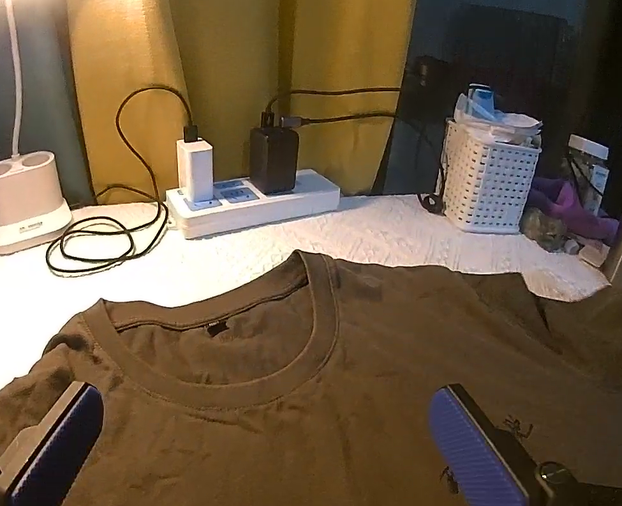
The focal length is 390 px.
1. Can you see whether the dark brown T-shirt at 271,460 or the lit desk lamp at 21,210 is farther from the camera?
the lit desk lamp
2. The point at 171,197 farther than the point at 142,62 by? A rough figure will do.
7 cm
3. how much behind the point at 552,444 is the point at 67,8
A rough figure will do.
8 cm
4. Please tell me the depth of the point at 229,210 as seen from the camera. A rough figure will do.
39 cm
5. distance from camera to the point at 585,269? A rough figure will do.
40 cm
